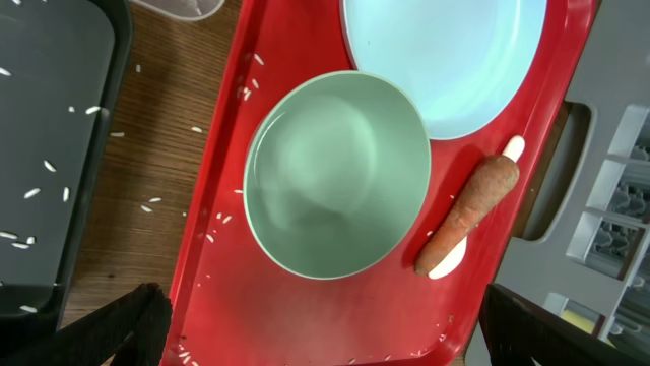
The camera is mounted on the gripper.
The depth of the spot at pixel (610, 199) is 301 millimetres.
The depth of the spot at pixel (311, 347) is 269 millimetres.
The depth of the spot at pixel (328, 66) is 212 millimetres.
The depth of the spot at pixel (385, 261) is 280 millimetres.
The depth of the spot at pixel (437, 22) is 239 millimetres.
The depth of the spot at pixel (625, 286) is 278 millimetres.
